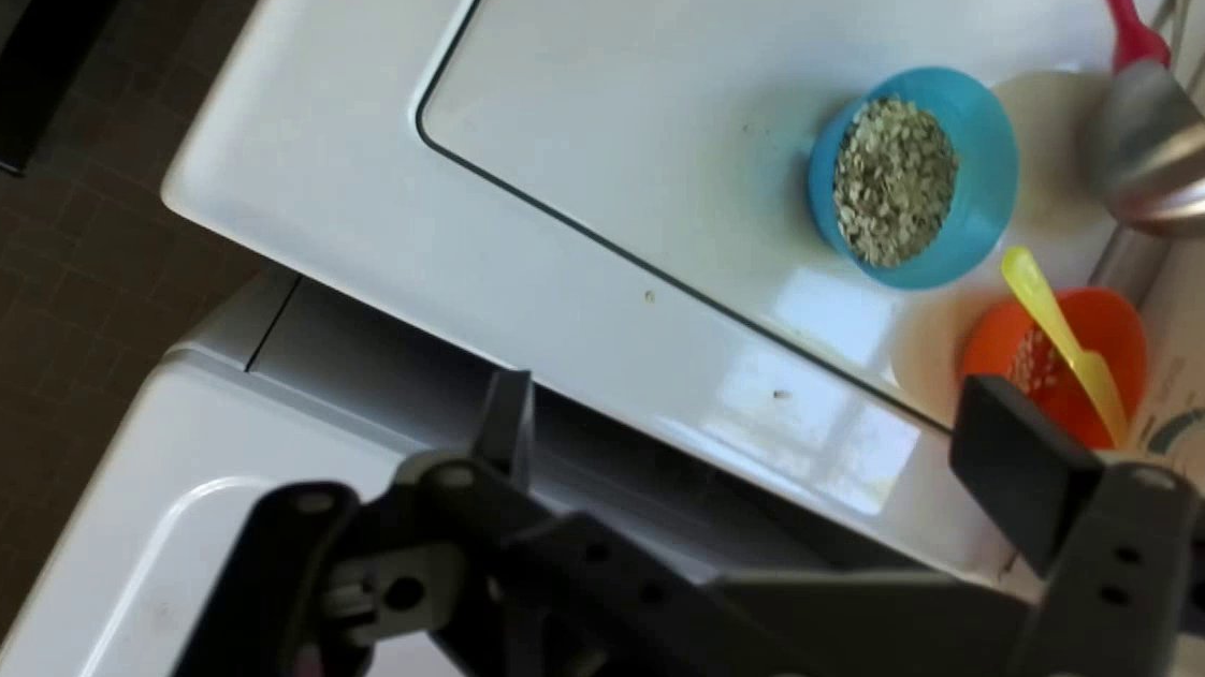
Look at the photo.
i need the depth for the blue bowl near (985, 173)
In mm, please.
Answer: 456 mm.
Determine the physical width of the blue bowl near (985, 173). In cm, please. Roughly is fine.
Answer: 13 cm.
